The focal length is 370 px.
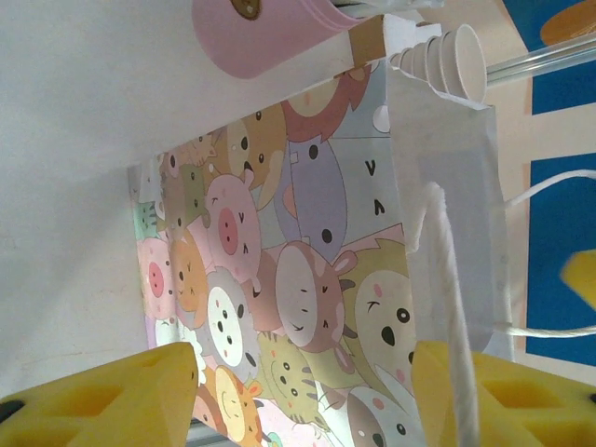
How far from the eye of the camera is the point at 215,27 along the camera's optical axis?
13.94 inches

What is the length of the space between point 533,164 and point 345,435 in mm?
856

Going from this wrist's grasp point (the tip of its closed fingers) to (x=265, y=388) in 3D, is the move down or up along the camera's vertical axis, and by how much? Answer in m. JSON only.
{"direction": "down", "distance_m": 0.056}

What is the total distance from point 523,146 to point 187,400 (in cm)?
95.4

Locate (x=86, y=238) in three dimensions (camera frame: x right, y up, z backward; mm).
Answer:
(-174, -13, -298)

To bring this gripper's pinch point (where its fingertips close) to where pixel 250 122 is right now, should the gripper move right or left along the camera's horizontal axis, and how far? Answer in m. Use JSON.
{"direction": "left", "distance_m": 0.026}

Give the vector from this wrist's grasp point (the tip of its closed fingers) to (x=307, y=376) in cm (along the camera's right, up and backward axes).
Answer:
(0.3, -3.9, -8.3)

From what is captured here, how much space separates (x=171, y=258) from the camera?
0.27 meters

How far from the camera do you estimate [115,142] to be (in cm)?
31.7

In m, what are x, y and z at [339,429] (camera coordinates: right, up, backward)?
(0.019, -0.096, -0.169)

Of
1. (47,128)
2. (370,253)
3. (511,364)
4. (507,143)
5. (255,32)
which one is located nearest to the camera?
(511,364)

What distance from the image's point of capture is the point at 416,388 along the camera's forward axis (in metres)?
0.09

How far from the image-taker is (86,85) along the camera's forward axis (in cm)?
30.2

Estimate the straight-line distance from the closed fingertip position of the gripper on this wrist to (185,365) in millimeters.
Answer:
29

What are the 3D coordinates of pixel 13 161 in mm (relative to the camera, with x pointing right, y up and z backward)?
(-209, 45, -266)

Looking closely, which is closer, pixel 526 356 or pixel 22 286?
pixel 22 286

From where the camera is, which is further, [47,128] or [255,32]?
[255,32]

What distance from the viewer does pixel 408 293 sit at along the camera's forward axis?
13.5cm

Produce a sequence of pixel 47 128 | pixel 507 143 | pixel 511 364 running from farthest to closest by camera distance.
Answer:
pixel 507 143 > pixel 47 128 > pixel 511 364

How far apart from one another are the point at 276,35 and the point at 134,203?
0.20m

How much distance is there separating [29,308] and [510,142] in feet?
3.13

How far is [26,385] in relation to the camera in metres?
0.27

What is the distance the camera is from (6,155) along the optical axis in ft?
0.86

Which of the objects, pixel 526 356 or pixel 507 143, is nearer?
pixel 526 356

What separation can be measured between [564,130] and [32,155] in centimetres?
94.7

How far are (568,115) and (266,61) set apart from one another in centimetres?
75.0

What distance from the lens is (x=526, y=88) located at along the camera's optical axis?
860 mm
